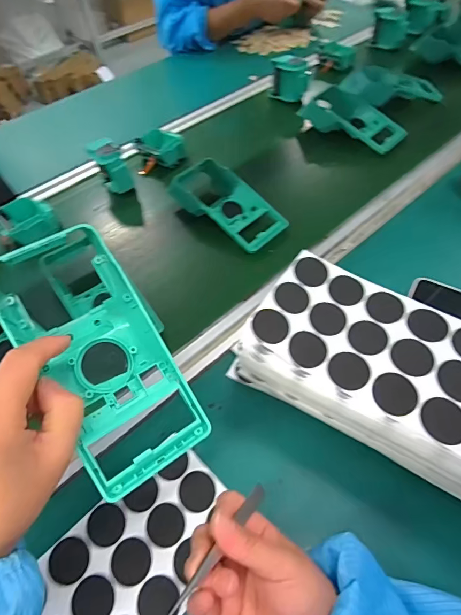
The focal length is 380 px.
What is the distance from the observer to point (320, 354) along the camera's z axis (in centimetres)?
31.6

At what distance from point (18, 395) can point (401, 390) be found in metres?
0.260

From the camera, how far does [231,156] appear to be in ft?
3.027

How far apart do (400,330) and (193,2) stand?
40.87 inches

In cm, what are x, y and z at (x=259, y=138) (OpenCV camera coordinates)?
(6.9, -39.8, 88.4)

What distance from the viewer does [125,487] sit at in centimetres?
24.2

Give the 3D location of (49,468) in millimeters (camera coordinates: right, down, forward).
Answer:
(-99, 88, 205)

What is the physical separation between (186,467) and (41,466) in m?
0.181

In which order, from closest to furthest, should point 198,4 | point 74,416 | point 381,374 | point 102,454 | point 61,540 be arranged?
point 74,416 < point 381,374 < point 61,540 < point 102,454 < point 198,4

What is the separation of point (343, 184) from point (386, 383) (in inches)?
23.62

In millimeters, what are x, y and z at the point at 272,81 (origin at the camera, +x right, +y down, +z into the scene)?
(91, -488, 811)

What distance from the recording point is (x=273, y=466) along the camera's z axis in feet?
1.224

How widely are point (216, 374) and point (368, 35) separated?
3.264 feet

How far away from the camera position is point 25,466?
19.2 centimetres

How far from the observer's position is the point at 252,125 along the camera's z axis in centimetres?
87.4

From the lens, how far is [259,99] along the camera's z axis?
33.17 inches

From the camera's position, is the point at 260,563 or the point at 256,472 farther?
the point at 256,472

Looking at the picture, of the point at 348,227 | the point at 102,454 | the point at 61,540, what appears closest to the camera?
the point at 61,540

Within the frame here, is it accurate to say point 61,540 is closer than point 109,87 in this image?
Yes

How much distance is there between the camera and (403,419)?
0.279m

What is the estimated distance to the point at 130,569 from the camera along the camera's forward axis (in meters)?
0.314

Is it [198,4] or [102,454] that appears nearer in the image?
[102,454]

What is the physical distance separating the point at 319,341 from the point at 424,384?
0.282ft
